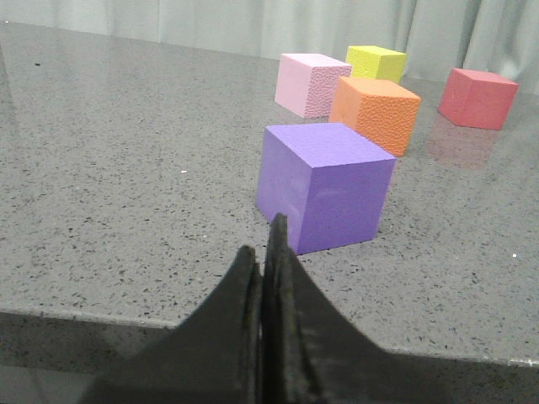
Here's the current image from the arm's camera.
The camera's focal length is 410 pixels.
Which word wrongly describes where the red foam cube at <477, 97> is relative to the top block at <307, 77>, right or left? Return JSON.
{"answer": "left"}
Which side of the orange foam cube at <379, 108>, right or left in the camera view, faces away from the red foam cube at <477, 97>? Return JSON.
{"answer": "left"}
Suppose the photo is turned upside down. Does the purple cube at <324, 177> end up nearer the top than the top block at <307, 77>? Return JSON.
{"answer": "yes"}
